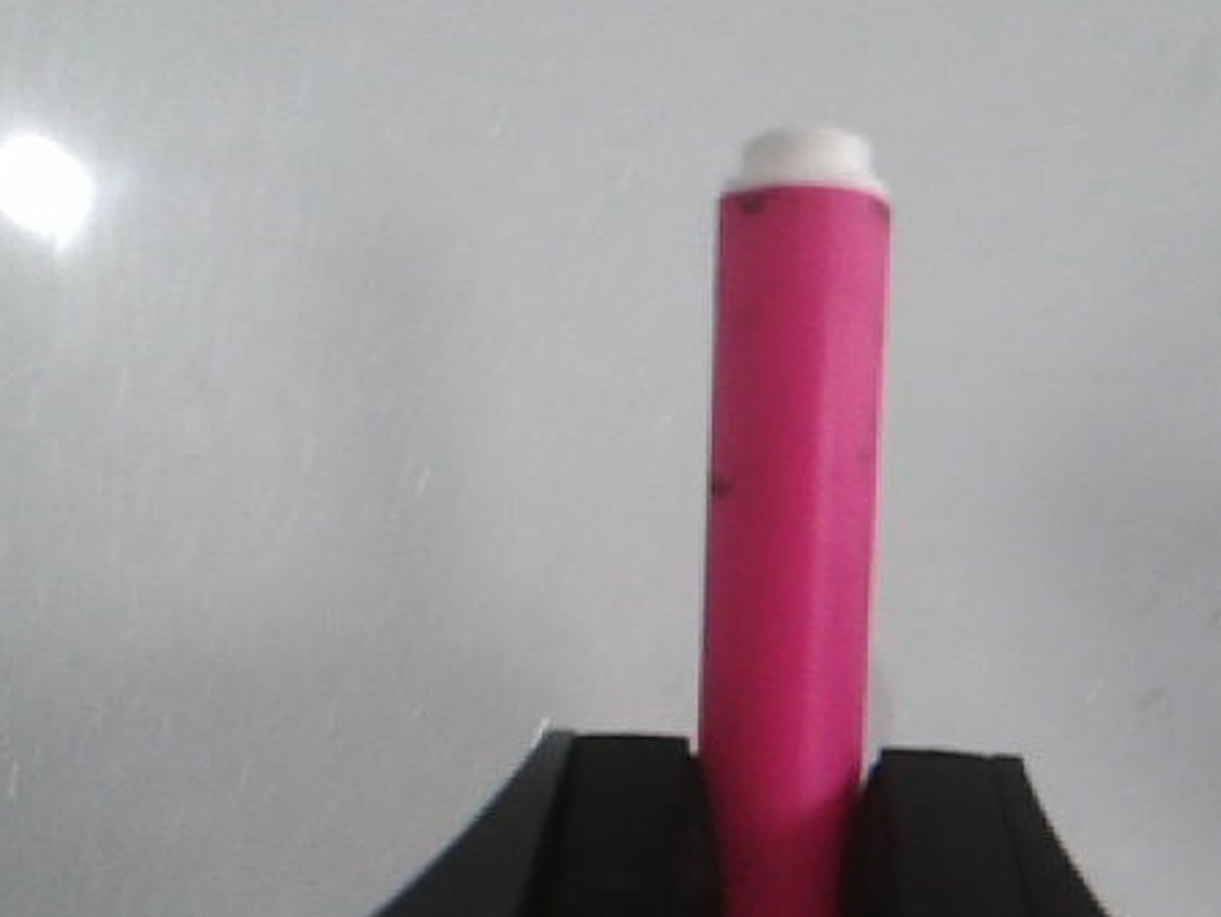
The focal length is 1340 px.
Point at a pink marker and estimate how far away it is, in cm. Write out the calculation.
Location: (800, 212)
Edges: (701, 692), (862, 699)
Apparent size = √((862 − 701)² + (699 − 692)²) = 161 px
True size ≈ 1.3 cm
Depth = focal length × true size ÷ apparent size = 1340 × 1.3 ÷ 161 = 10.8 cm
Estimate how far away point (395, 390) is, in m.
0.182
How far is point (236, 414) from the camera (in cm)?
17.7
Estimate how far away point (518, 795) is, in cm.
10.4
